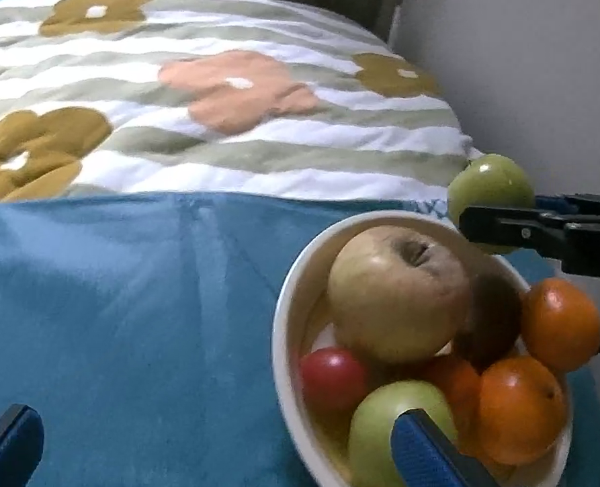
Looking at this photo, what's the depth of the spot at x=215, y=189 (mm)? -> 544 millimetres
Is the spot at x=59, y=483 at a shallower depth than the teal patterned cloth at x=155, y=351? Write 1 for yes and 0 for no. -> 1
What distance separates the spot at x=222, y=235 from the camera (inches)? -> 9.8 inches
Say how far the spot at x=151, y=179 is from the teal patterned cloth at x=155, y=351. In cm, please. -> 37.7 centimetres
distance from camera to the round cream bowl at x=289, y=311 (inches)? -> 7.4 inches
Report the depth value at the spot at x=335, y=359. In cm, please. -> 18.1 centimetres
